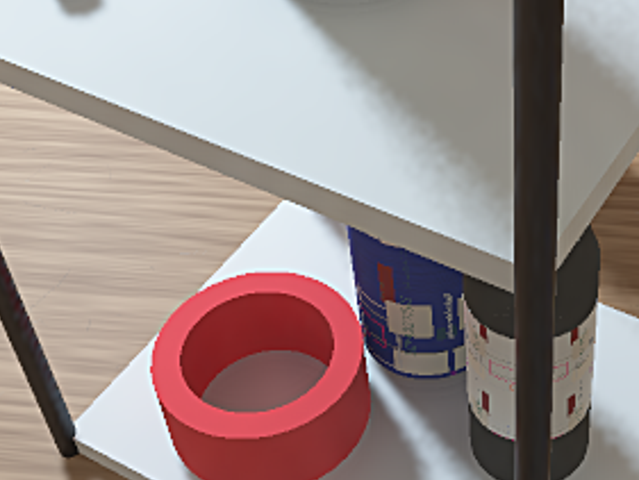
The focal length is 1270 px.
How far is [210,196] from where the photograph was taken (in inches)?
31.82

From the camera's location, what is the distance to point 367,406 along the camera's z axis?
65.4 cm

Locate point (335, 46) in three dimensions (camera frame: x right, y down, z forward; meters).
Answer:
(0.006, -0.068, 0.445)

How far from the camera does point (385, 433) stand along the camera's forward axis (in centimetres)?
65.3

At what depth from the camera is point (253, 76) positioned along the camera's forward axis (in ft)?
1.437

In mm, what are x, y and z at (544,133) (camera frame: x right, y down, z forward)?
(57, -27, 316)

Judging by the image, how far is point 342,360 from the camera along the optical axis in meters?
0.628

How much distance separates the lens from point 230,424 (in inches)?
24.01

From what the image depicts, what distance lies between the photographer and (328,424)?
617 millimetres

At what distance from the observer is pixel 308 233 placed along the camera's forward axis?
758mm

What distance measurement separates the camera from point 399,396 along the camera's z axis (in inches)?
26.30
